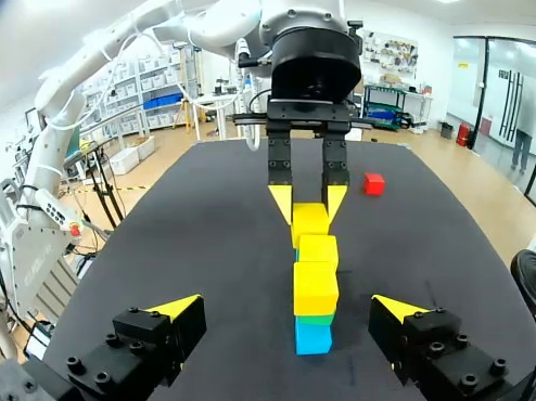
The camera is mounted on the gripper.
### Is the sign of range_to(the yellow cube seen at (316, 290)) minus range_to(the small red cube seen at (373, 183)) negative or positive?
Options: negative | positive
negative

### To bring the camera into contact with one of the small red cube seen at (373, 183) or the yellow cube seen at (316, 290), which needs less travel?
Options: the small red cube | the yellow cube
the yellow cube

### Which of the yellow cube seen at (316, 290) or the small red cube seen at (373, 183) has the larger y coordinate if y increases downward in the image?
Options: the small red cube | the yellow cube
the yellow cube

